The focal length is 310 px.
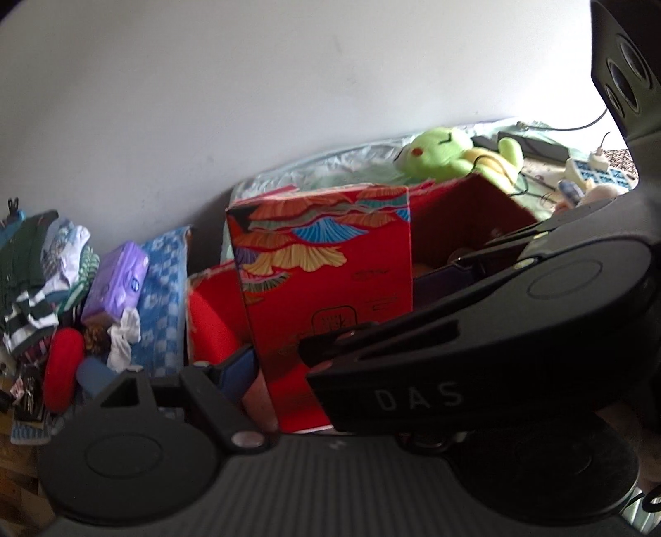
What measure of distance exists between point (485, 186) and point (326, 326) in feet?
0.720

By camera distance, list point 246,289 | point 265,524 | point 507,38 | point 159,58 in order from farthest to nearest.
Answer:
point 507,38
point 159,58
point 246,289
point 265,524

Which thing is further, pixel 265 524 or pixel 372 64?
pixel 372 64

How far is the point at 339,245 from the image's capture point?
0.128 m

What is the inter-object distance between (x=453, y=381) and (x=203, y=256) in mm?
656

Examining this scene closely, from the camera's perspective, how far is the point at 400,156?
448 mm

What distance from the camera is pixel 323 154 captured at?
58.2 centimetres

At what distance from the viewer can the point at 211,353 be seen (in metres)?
0.218

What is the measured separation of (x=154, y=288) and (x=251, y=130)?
0.341 meters

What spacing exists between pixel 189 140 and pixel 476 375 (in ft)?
2.052

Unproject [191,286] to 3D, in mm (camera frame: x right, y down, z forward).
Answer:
(-126, 10, 239)

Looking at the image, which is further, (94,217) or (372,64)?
(94,217)

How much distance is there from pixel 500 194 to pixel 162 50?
0.571 m

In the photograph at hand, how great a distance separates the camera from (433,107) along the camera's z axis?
1.833ft

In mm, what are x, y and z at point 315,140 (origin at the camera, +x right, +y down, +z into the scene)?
(-52, -268, 571)

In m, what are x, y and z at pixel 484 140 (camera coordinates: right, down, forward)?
(0.260, -0.243, 0.476)

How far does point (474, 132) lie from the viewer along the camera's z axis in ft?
1.783

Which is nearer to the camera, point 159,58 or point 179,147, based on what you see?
point 159,58

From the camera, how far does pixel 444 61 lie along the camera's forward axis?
48.3 cm

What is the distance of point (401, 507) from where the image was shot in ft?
0.135

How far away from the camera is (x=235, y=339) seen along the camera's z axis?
0.983ft

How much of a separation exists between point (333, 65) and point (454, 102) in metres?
0.272

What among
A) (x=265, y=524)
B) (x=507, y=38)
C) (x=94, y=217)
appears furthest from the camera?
(x=94, y=217)
